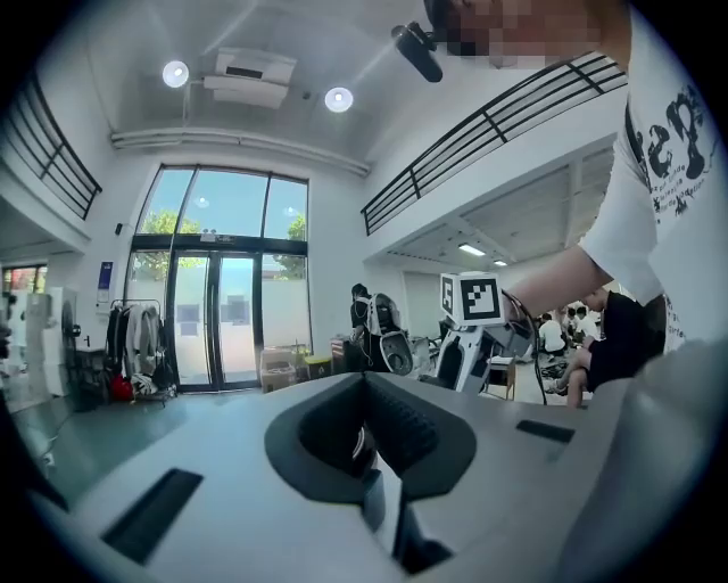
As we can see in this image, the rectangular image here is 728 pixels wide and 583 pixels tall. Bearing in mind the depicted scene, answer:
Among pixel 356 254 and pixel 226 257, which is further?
pixel 356 254

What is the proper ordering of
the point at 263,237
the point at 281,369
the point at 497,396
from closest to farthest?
the point at 497,396, the point at 281,369, the point at 263,237

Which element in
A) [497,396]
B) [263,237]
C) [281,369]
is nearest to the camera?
[497,396]

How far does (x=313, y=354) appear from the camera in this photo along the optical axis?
349.9 centimetres

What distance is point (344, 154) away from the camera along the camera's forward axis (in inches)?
163.69

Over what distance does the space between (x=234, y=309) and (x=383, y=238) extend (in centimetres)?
353.3

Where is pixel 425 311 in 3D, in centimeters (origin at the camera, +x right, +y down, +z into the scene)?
(208.0, 72.3, 558.2)

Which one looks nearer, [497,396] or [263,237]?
[497,396]

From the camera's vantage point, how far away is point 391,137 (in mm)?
3682

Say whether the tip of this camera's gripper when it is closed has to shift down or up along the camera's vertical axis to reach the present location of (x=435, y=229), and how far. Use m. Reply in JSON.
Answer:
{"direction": "up", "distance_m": 1.407}

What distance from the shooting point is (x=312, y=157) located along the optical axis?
12.478ft

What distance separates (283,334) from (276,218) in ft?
8.879

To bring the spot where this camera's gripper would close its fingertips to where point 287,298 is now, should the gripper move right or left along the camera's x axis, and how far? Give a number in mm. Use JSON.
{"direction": "left", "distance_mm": 1673}

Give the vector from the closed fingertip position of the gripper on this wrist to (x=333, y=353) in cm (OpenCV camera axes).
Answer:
(-56.6, 111.4, 290.9)

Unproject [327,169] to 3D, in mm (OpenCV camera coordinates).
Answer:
(-1077, -3504, 4322)

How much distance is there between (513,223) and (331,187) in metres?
4.874

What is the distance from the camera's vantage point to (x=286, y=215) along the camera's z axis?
382.4cm

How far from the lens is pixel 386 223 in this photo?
3.783 metres

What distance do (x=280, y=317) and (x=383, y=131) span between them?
524.2 cm

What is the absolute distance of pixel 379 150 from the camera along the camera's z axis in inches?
159.90

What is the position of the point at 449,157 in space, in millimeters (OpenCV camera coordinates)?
(1516, -2348, 2417)

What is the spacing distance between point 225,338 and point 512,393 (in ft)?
15.694

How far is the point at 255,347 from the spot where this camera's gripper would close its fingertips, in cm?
376.8

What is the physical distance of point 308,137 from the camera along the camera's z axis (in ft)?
11.447

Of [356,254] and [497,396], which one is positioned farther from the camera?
[356,254]

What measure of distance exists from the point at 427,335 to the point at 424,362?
147.9cm

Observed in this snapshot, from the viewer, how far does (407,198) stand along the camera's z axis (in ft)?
10.836
